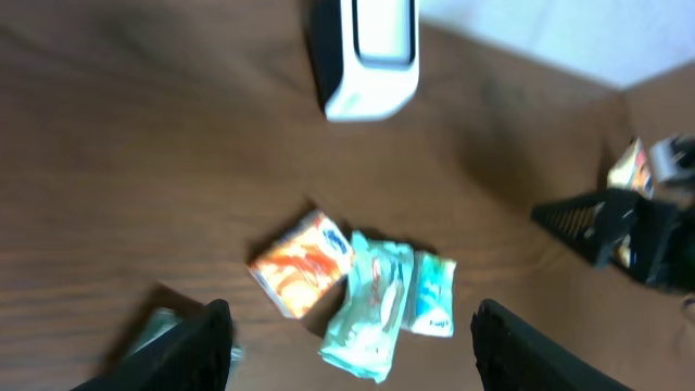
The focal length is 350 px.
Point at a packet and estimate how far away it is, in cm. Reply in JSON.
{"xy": [358, 347], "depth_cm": 28.0}
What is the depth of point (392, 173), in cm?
37.9
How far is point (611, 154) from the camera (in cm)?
72.1
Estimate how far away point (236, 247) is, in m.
0.275
